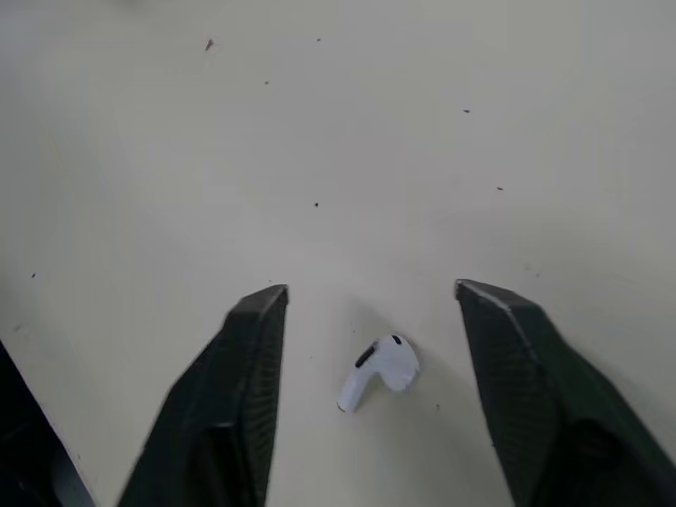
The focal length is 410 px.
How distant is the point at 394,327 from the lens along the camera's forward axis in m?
0.123

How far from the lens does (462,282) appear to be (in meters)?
0.103

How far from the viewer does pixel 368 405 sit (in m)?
0.118

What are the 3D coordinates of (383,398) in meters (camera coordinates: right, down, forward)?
(0.012, 0.041, 0.117)

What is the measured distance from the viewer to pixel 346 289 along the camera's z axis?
131mm

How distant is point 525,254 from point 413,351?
0.044 meters

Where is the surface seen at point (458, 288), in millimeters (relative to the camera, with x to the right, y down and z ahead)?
(30, 8, 105)

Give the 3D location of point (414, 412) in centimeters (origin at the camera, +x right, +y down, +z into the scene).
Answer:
(2.0, 4.3, 11.3)

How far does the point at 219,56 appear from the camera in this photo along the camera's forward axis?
0.671 ft

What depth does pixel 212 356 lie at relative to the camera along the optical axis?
70mm

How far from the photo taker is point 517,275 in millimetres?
118

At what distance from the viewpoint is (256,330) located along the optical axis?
0.074 m

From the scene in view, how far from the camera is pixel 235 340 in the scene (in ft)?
0.238
